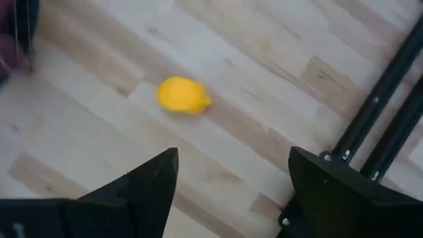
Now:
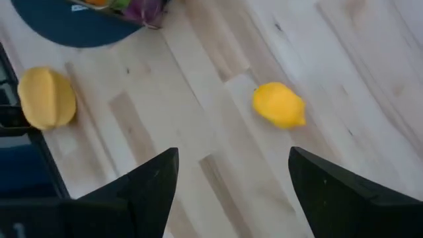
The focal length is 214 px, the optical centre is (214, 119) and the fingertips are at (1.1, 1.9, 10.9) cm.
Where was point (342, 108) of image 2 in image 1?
[235, 77]
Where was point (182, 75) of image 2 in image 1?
[81, 107]
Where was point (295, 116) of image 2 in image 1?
[201, 98]
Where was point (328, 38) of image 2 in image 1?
[199, 26]
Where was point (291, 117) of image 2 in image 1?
[198, 100]
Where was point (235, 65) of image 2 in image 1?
[131, 77]
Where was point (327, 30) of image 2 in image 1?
[196, 20]
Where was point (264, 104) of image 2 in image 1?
[170, 100]
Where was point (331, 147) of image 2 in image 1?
[247, 115]
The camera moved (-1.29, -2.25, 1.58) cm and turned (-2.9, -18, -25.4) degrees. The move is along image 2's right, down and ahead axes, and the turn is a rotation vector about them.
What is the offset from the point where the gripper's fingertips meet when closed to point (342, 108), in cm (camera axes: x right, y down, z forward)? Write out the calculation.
Match in image 1: (235, 77)
Lens distortion: small
Corrected for the turn = (235, 77) rotated by (2.9, 18, 25.4) degrees = (327, 92)
Shift in y = 92 − 108 = -16 px
Pixels from centre = 92 − 119 = -27 px
Depth = (focal length × move down − pixels from centre × move ahead) / shift = (214 × (-2.25) − (-27) × 1.58) / (-16) = (-481.5 − (-42.66)) / (-16) = -438.84 / (-16) = 27.4 cm
Right of the camera ≈ 16.6 cm
Down from the camera ≈ -1.5 cm
Offset = (right, down, depth) − fingertips = (16.6, -1.5, 27.4) − (1.1, 1.9, 10.9) = (15.5, -3.4, 16.5) cm
Between the fingers? no
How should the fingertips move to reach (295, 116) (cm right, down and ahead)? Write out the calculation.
Match in image 1: (201, 98)
Lens distortion: small
Corrected for the turn = (201, 98) rotated by (2.9, 18, 25.4) degrees = (281, 98)
Shift in y = 98 − 116 = -18 px
Pixels from centre = 98 − 119 = -21 px
Depth = (focal length × move down − pixels from centre × move ahead) / shift = (214 × (-2.25) − (-21) × 1.58) / (-18) = (-481.5 − (-33.18)) / (-18) = -448.32 / (-18) = 24.9 cm
Right of the camera = (x − centre x) × depth / focal length = (295 − 214) × 24.9 / 214 = 9.4 cm
Down from the camera = (y − centre y) × depth / focal length = (116 − 119) × 24.9 / 214 = -0.3 cm
Offset = (right, down, depth) − fingertips = (9.4, -0.3, 24.9) − (1.1, 1.9, 10.9) = (8.3, -2.2, 14.0) cm
Between the fingers? no
